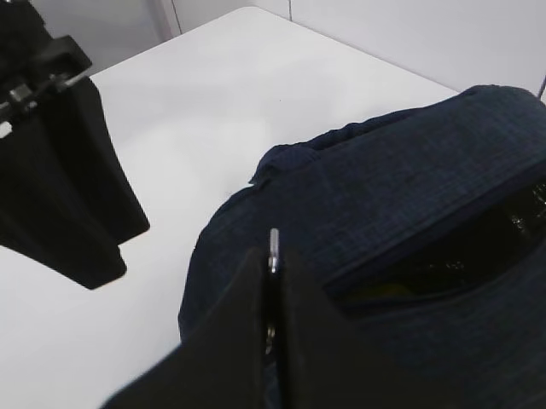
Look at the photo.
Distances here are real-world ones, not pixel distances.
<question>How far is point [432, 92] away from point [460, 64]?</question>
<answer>~4.6 centimeters</answer>
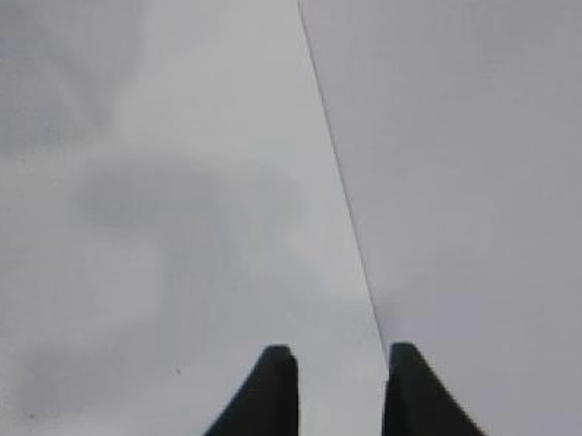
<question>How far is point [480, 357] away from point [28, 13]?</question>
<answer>~27.1 centimeters</answer>
